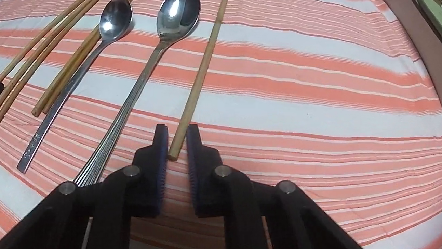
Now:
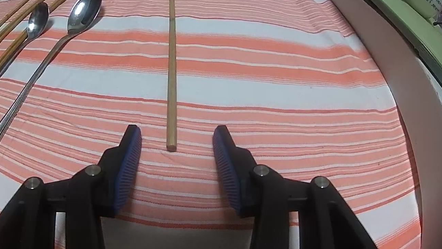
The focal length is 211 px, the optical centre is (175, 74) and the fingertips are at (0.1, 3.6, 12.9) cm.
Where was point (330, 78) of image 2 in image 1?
[408, 107]
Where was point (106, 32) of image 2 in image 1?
[213, 43]
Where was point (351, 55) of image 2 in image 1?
[421, 83]
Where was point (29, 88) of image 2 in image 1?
[127, 113]
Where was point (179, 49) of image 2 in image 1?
[286, 67]
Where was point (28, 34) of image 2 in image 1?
[101, 36]
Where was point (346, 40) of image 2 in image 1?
[415, 66]
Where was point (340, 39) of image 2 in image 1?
[412, 65]
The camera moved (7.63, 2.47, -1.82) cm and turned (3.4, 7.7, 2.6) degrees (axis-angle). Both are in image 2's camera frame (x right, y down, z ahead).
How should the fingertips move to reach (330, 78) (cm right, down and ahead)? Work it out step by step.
In image 1: (408, 107)
Lens distortion: too large to triangulate
Estimated depth ~ 14.9 cm
Right of the camera ~ 13.7 cm
Down from the camera ~ 0.4 cm
From the fingertips = (right, down, depth) - fingertips = (13.7, 0.4, 14.9) - (0.1, 3.6, 12.9) = (13.6, -3.2, 2.0) cm
Would the fingertips close on that exact spot? no
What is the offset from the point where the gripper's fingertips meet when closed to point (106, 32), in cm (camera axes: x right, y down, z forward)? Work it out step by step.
In image 1: (213, 43)
Lens distortion: small
Without the rotation = (213, 43) rotated by (-3.4, -7.7, -2.6) degrees = (183, 55)
Shift in x = 183 - 106 = 77 px
Pixels from centre = 183 - 175 = 8 px
Depth = (focal length * move right - pixels from centre * move ahead) / shift = (211 * 7.63 - 8 * (-1.82)) / 77 = (1609.93 - (-14.56)) / 77 = 1624.49 / 77 = 21.1 cm
Right of the camera ~ -7.3 cm
Down from the camera ~ -4.3 cm
From the fingertips = (right, down, depth) - fingertips = (-7.3, -4.3, 21.1) - (0.1, 3.6, 12.9) = (-7.4, -7.9, 8.2) cm
Would the fingertips close on that exact spot? no
